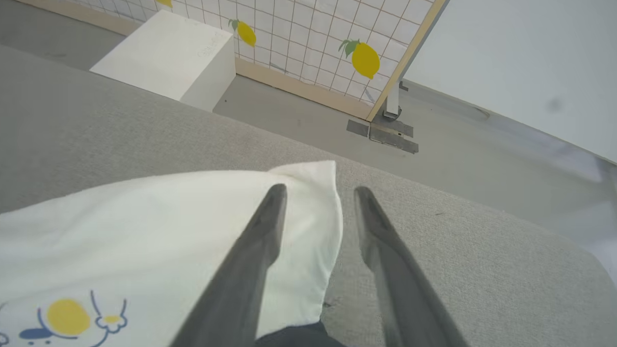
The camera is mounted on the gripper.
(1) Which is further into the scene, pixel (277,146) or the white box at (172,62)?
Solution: white box at (172,62)
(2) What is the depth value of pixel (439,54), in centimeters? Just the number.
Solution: 74.8
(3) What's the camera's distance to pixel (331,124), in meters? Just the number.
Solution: 0.788
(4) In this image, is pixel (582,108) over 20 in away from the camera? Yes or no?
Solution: Yes.
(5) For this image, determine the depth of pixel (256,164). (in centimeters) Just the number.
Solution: 27.1
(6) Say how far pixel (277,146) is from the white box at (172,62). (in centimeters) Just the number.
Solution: 47.5
